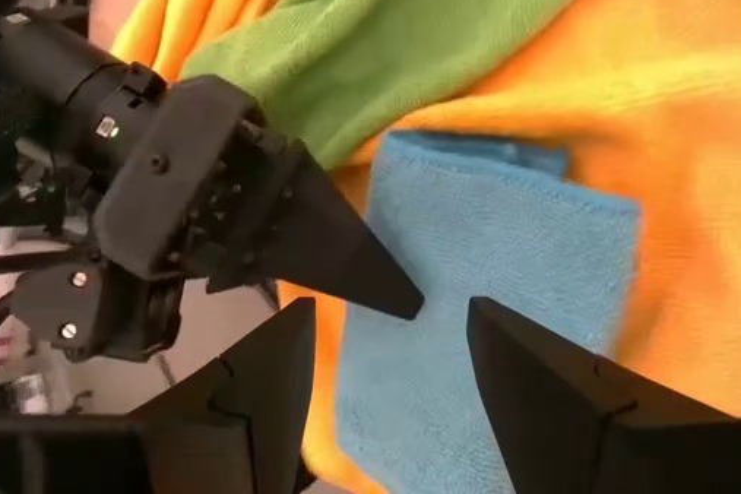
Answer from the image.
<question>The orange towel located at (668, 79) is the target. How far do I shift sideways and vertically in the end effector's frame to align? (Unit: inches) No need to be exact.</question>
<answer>right: 3 inches; up: 2 inches</answer>
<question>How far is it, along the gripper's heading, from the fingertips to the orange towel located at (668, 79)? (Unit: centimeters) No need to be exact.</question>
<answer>5 centimeters</answer>
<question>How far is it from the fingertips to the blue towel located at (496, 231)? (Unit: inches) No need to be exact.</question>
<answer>3 inches</answer>
